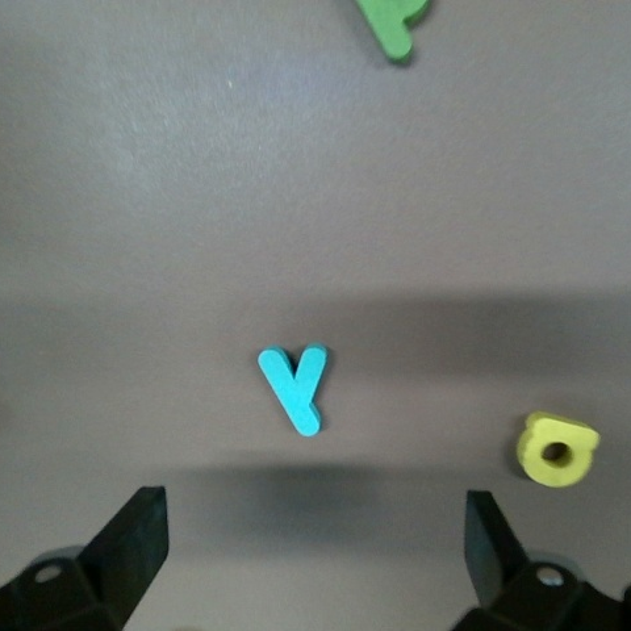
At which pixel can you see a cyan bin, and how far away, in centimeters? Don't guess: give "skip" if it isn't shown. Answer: skip
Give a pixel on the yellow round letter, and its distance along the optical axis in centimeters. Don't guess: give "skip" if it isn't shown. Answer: (556, 448), 19.0 cm
